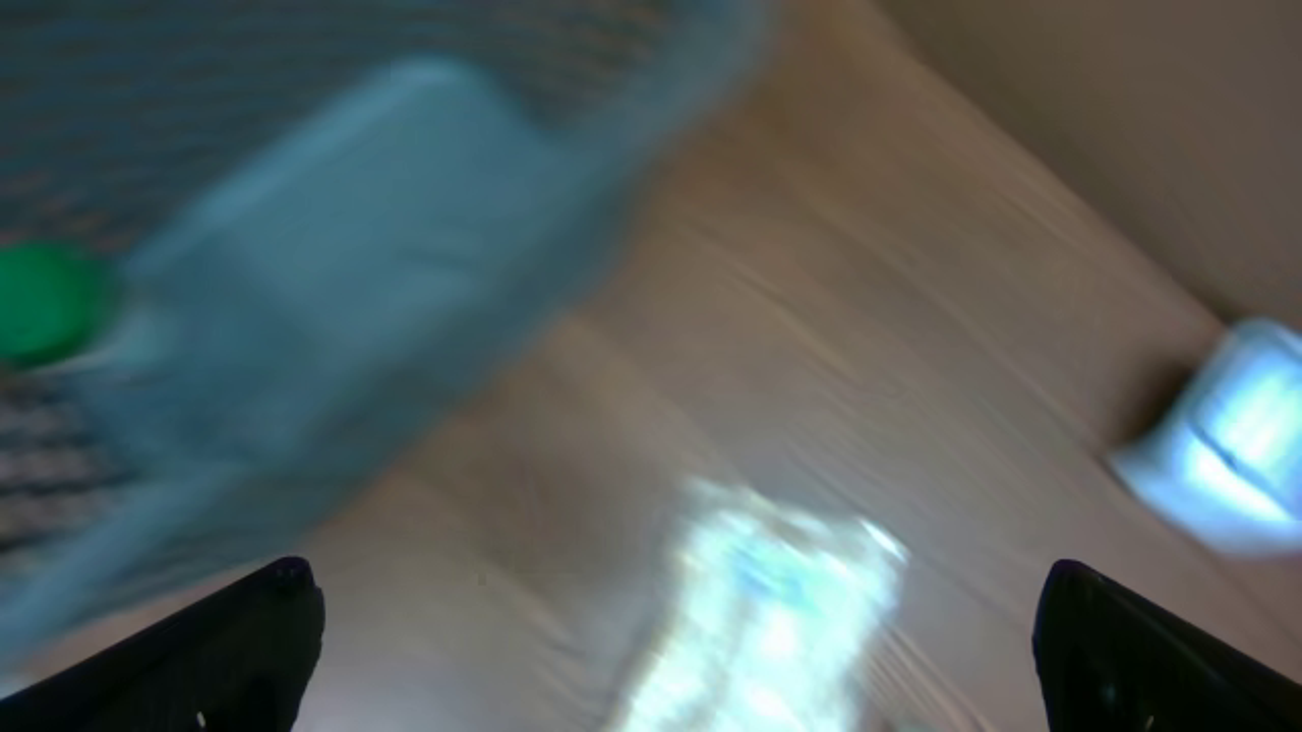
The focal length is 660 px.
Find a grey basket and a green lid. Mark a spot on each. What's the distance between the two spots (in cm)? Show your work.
Grey basket: pixel (155, 88), depth ≈ 36.8 cm
Green lid: pixel (55, 306), depth ≈ 35.9 cm
Difference in the image plane ≈ 13.2 cm
Depth difference = 36.8 - 35.9 = 0.9 cm
Total distance = √(difference in the image plane² + depth difference²) = √(13.2² + 0.9²) = 13.2 cm
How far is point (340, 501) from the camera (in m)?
0.447
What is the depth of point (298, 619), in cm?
8.8
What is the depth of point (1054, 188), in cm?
55.8
